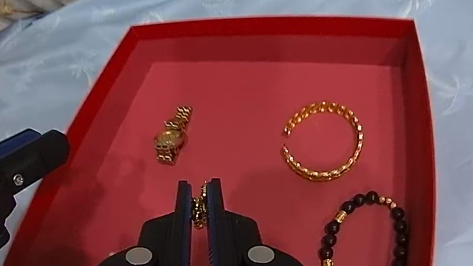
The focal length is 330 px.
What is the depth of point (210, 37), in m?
0.277
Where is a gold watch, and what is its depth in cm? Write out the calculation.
Pixel: (172, 135)
Opposite edges: (158, 161), (188, 106)
Size in the image = sqrt((188 - 158)^2 + (161 - 106)^2) = 63 px
Real size: about 5.2 cm
Depth = focal length * real size / size in the image = 330 * 5.2 / 63 = 27.2 cm
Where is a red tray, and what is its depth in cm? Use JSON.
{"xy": [273, 28], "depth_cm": 24.6}
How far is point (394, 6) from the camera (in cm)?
23.8
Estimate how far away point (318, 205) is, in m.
0.191
